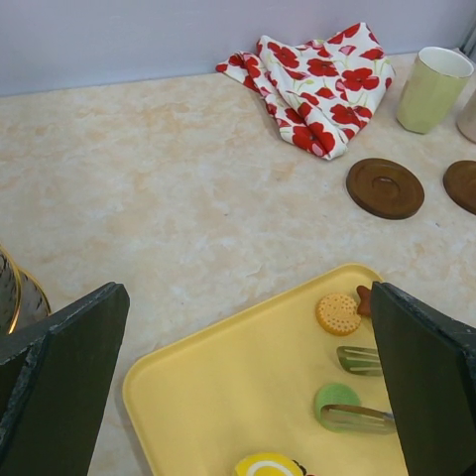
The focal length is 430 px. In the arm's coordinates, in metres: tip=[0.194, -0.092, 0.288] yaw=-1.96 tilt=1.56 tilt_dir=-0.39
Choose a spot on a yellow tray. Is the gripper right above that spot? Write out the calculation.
Yellow tray: pixel (220, 391)
Going straight down, the gripper lands at: (208, 466)
Gap right in the image ≈ 0.007 m
Gap up in the image ≈ 0.064 m
Image right, in the arm's axes = (cos(yaw), sin(yaw)) = (cos(-1.96), sin(-1.96)) = (-0.379, -0.925)
Image up, in the arm's axes = (-sin(yaw), cos(yaw)) = (0.925, -0.379)
Move = gap right × image right + gap up × image up = 0.007 × (-0.379, -0.925) + 0.064 × (0.925, -0.379) = (0.057, -0.031) m
New position = tip + move = (0.194, -0.092) + (0.057, -0.031) = (0.251, -0.123) m
Length of the move = √(0.057² + (-0.031)²) = 0.065 m
Lined up (within 0.02 m)? 0.065 ≥ 0.02, so no
